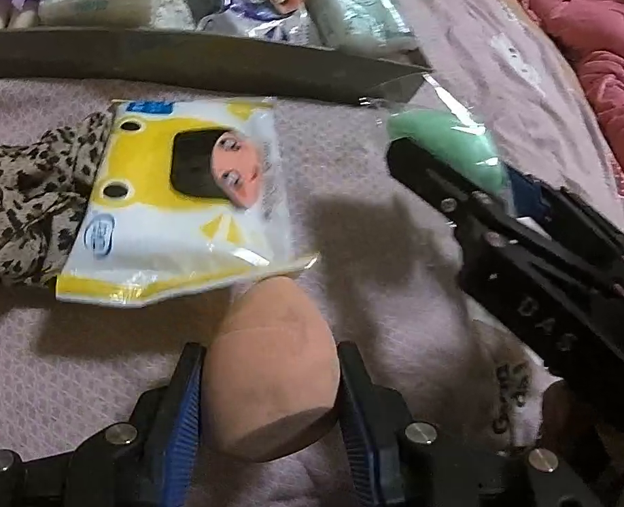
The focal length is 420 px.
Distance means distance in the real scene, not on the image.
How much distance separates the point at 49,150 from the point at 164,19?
9.0 cm

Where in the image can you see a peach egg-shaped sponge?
(271, 383)

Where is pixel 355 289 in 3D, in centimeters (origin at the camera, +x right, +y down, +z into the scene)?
(2.0, 1.7, 19.0)

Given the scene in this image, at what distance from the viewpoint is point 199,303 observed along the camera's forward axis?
15.4cm

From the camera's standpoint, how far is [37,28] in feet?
0.43

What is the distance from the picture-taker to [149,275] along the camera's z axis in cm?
11.7

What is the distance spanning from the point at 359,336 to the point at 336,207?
0.215 feet

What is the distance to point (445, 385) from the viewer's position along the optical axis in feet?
0.61

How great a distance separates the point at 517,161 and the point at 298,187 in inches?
8.05

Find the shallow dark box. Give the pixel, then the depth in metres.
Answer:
[142, 64], 0.170 metres

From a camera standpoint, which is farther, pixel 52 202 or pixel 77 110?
pixel 77 110

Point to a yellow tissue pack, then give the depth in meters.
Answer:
(189, 193), 0.131 meters

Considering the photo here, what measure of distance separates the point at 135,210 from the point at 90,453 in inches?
3.05

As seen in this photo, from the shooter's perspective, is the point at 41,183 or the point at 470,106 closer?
the point at 41,183

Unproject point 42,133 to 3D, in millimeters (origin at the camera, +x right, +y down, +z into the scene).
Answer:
(-119, -54, 152)

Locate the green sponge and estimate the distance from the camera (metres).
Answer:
(448, 142), 0.161 metres

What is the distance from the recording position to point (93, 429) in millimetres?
120

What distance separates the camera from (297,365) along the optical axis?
9.8 cm

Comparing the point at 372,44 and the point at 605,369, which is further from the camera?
the point at 372,44

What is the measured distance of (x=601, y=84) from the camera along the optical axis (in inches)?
20.66

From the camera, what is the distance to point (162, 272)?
118 millimetres
